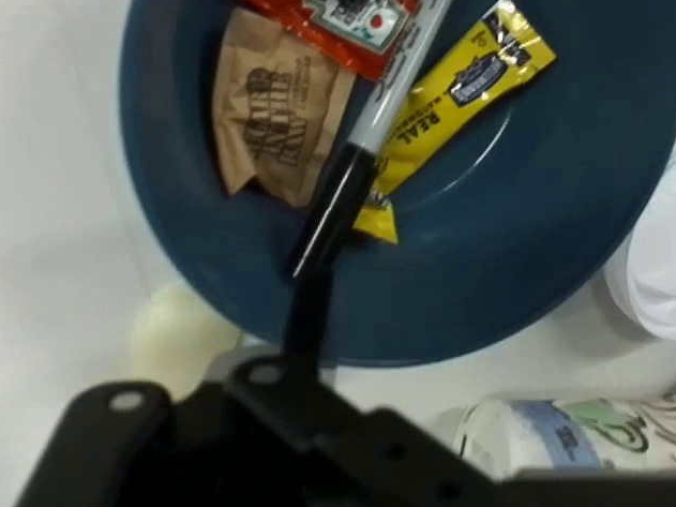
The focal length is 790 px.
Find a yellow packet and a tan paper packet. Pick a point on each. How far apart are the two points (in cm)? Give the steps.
Yellow packet: at (493, 61), depth ≈ 28.4 cm
Tan paper packet: at (284, 88), depth ≈ 26.4 cm
Offset across the image ≈ 7.4 cm
Depth offset = 28.4 - 26.4 = 2.0 cm
Total distance = sqrt(offset across the image^2 + depth offset^2) = sqrt(7.4^2 + 2.0^2) = 7.7 cm
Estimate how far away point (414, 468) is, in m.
0.09
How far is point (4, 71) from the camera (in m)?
0.24
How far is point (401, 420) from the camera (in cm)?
9.8
